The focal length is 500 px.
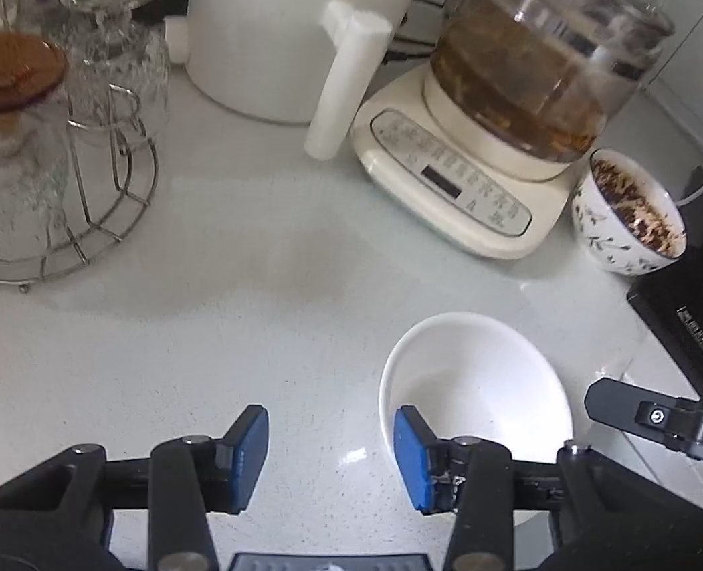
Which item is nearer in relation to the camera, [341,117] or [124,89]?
[124,89]

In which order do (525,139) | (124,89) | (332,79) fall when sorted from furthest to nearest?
(525,139) → (332,79) → (124,89)

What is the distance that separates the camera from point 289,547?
22.6cm

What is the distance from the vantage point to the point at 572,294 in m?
0.387

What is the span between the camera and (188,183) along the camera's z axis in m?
0.321

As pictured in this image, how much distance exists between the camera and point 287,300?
299mm

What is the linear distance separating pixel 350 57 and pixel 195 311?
0.568 feet

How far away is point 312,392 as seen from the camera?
0.902 feet

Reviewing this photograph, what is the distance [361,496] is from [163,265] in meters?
0.174

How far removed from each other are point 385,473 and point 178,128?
0.276m

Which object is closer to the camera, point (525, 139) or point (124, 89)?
point (124, 89)

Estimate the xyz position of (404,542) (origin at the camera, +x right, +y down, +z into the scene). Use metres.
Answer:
(0.029, 0.138, 0.245)

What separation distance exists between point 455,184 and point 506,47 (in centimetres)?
10.7

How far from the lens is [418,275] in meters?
0.342

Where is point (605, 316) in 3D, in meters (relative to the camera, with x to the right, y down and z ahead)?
(0.217, 0.025, 0.389)

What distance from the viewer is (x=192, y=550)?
0.200 ft

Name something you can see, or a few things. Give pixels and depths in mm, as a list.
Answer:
- white bowl (487, 376): 294 mm

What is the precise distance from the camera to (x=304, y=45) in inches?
12.08
